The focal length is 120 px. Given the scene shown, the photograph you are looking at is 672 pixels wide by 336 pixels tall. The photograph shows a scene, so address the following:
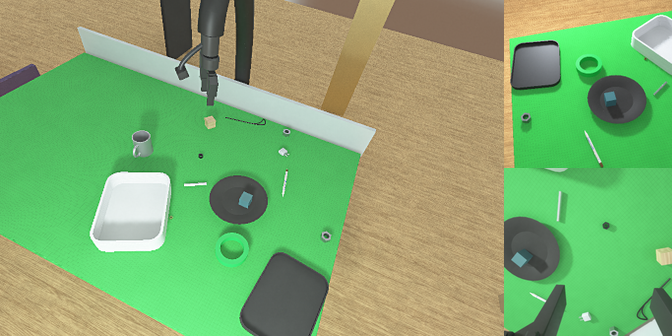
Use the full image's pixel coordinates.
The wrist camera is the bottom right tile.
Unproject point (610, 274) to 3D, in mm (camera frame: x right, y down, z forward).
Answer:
(76, 76, 421)

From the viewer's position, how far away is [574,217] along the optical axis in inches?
14.77

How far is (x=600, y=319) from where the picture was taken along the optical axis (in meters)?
0.488

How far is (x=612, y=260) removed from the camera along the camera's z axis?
40.4 centimetres

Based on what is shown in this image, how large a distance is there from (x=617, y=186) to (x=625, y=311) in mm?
424

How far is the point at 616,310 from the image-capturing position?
466mm

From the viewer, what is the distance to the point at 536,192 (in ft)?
1.201

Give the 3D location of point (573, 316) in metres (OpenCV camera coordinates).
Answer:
(-0.058, 0.255, 0.498)

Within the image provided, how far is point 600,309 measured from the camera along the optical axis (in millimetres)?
473

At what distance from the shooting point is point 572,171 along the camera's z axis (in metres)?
0.337

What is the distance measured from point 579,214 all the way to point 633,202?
15.7 centimetres

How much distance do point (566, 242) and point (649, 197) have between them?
0.896 ft

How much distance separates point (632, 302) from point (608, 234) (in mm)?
269

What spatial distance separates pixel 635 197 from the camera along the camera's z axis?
0.338 meters

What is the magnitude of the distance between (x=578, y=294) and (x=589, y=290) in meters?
0.044

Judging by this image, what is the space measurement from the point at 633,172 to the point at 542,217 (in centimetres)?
28.5

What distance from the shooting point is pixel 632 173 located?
12.65 inches

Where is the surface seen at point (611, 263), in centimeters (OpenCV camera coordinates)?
(7.9, 4.0, 40.8)
